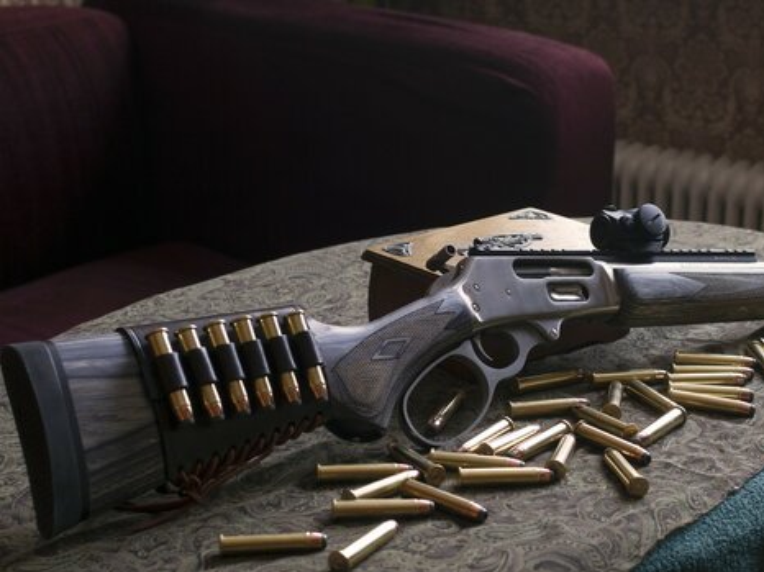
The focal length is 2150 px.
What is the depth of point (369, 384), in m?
1.412
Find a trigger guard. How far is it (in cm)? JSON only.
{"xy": [481, 374], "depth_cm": 149.5}
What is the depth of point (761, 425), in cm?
150.7
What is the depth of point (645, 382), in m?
1.564
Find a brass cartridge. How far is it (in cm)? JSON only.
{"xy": [269, 543], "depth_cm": 132.3}
